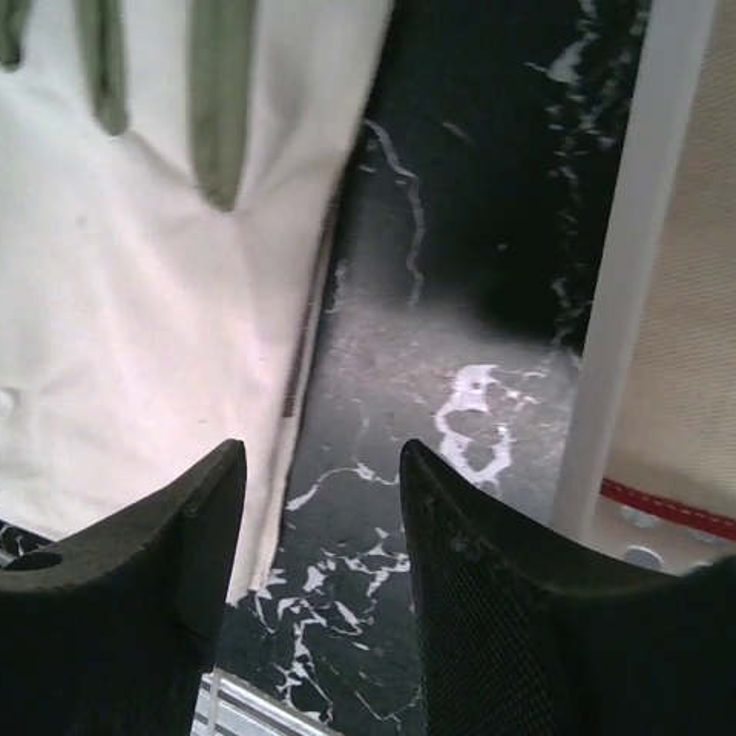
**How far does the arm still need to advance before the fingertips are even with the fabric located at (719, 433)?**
Around 9 millimetres.

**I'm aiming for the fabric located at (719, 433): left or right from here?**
Right.

